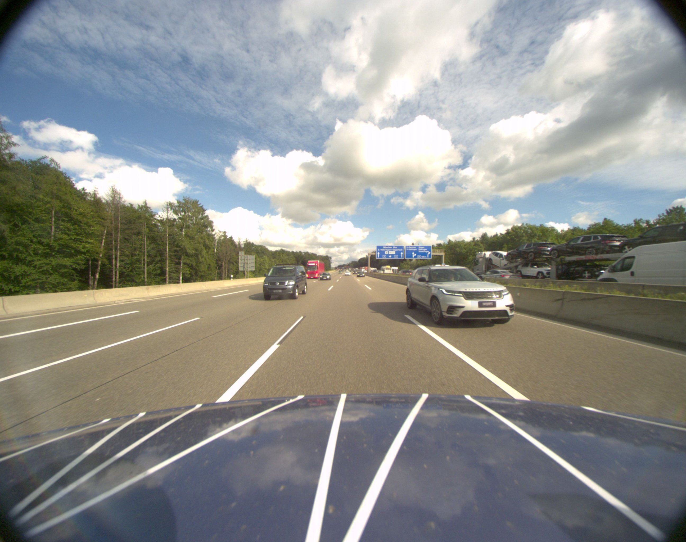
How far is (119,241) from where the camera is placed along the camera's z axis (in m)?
43.9

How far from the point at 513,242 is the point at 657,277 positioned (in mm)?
49826

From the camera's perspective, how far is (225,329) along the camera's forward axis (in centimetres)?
724

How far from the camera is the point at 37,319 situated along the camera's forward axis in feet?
32.9

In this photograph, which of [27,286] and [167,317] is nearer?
[167,317]

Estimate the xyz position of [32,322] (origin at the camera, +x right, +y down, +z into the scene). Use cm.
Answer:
(-1213, 189, 937)

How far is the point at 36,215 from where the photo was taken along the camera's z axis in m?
29.9

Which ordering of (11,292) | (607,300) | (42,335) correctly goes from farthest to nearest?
1. (11,292)
2. (42,335)
3. (607,300)

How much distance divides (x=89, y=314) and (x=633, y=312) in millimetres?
19053

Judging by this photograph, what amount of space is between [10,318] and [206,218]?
65125mm

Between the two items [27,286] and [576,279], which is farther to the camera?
[27,286]

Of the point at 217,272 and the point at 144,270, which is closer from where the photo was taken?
the point at 144,270

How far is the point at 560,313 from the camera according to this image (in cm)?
716

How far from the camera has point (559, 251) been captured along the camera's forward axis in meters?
19.2

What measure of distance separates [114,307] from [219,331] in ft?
34.8

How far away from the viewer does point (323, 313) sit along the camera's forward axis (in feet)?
31.8

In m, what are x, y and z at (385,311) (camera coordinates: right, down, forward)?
(1.67, 1.52, 9.82)

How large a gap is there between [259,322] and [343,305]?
472cm

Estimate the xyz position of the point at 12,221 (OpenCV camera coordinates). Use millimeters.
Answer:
(-42616, -6630, 30935)

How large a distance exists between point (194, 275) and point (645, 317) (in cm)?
7323

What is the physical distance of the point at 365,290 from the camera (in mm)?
20155

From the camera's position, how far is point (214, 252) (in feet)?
230

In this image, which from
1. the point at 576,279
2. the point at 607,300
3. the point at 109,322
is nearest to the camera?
the point at 607,300
